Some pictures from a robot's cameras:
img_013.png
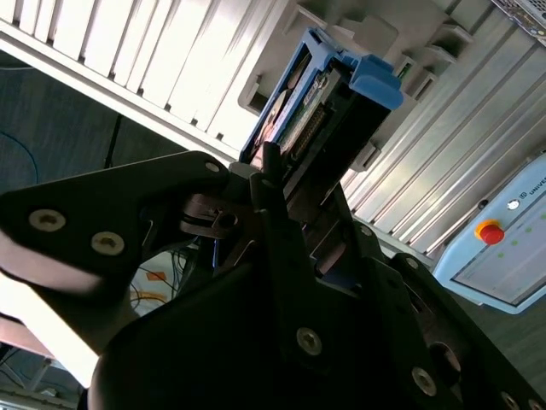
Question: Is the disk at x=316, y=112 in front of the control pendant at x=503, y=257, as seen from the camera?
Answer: Yes.

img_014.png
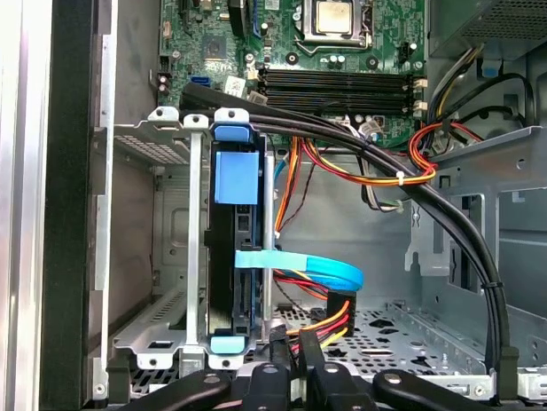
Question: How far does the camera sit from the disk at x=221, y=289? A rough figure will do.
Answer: That's 18 centimetres.

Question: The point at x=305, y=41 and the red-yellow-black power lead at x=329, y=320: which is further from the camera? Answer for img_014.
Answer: The point at x=305, y=41 is deeper.

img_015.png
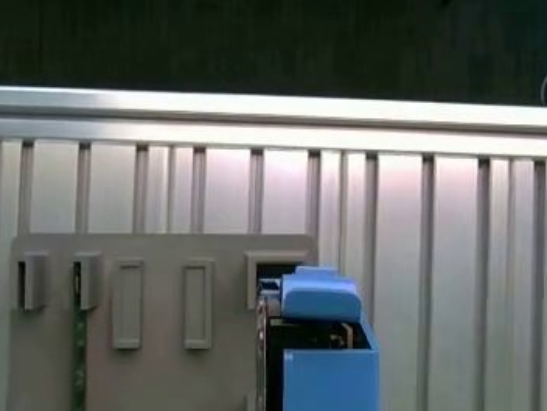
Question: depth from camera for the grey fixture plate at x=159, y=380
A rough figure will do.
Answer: Depth: 40 centimetres.

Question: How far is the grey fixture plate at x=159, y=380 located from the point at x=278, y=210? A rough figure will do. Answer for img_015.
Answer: Roughly 14 centimetres.

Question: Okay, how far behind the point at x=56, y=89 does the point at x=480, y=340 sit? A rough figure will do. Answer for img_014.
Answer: Around 9 centimetres deeper.

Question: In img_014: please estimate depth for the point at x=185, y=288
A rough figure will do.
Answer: Depth: 32 centimetres.

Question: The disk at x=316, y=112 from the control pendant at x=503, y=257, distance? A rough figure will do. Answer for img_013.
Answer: 55 centimetres or so.

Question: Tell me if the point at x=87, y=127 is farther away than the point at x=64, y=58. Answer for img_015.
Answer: No.

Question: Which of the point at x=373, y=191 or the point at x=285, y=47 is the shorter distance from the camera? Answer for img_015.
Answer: It looks like the point at x=373, y=191 is nearer.

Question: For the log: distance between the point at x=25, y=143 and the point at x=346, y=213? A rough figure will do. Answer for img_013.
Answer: Roughly 164 centimetres in a straight line.

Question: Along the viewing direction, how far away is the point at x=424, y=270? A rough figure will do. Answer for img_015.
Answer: Estimated at 43 centimetres.

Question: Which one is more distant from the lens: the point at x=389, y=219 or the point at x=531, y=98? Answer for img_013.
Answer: The point at x=389, y=219, I'd say.

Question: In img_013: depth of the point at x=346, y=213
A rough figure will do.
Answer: That's 13 centimetres.

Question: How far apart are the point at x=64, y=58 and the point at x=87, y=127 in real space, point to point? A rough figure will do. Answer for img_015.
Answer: approx 91 centimetres

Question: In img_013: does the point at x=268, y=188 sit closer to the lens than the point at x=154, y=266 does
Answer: Yes.

